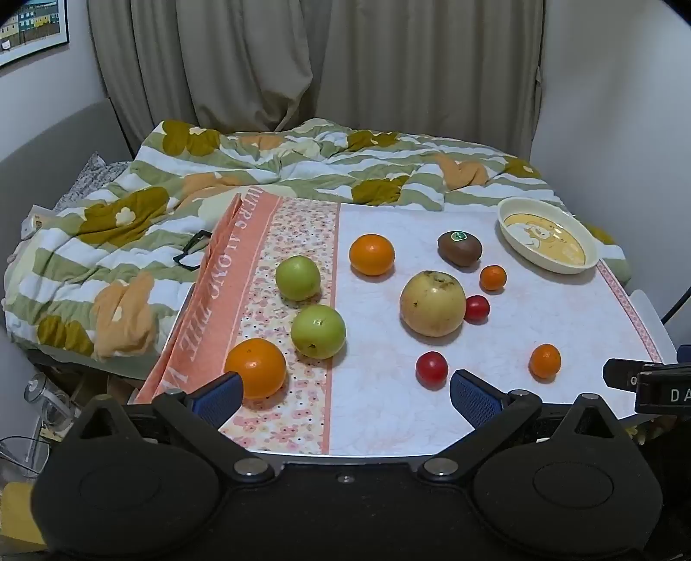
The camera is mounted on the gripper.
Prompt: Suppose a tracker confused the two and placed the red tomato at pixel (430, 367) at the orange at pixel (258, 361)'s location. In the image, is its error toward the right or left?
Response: left

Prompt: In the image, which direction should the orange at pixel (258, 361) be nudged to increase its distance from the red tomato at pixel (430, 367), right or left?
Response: left

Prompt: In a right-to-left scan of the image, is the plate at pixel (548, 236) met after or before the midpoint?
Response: before

